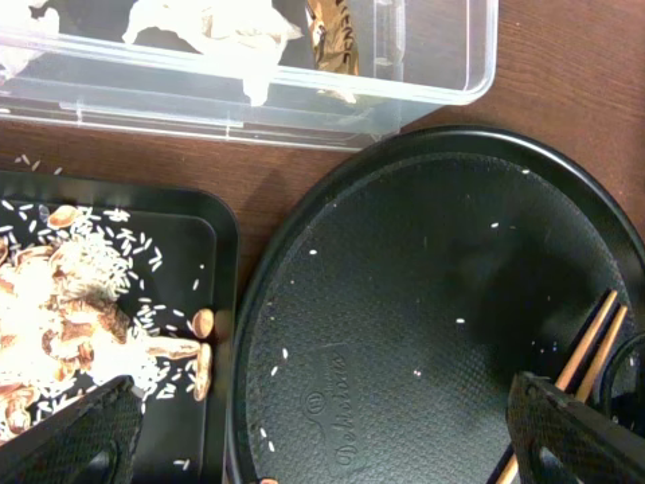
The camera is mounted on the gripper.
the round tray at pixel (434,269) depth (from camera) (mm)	321
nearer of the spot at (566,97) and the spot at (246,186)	spot at (246,186)
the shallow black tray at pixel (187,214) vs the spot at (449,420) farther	spot at (449,420)
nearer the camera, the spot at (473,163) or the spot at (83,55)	spot at (83,55)
